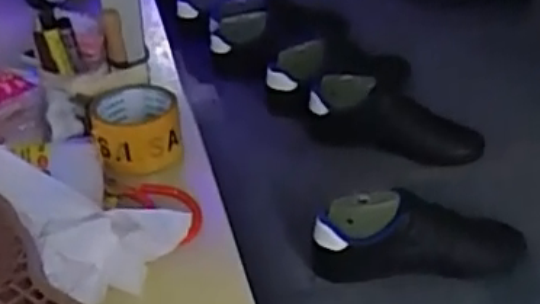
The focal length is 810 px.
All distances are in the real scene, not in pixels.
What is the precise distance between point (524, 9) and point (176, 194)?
728 mm

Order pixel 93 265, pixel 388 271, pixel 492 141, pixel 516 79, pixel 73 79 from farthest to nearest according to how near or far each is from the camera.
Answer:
pixel 516 79 → pixel 492 141 → pixel 73 79 → pixel 388 271 → pixel 93 265

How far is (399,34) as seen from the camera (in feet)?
3.921

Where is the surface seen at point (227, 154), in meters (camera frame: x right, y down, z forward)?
(-0.058, 0.004, 1.110)

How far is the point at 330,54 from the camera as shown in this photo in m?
1.014

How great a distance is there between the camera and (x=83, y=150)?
838 millimetres

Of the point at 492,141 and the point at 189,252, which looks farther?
the point at 492,141

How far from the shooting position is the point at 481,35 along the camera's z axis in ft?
3.963

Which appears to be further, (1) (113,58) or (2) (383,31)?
(2) (383,31)

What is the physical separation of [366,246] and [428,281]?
0.072m

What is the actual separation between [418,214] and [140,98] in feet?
1.062

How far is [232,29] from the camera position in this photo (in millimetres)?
1104

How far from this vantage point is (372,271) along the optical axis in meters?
0.786

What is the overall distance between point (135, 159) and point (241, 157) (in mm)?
293

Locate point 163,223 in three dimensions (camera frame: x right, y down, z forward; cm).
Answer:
(-9.5, 6.3, 71.8)

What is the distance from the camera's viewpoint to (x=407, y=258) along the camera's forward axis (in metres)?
0.780

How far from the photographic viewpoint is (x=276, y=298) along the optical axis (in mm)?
793

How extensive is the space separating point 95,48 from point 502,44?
2.043ft

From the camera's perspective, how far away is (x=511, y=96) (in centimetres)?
113.5

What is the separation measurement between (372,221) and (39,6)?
59.7cm

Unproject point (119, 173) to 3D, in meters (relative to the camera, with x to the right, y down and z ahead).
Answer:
(-0.154, 0.023, 0.832)

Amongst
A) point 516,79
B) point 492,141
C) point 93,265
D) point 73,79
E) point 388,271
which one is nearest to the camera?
point 93,265
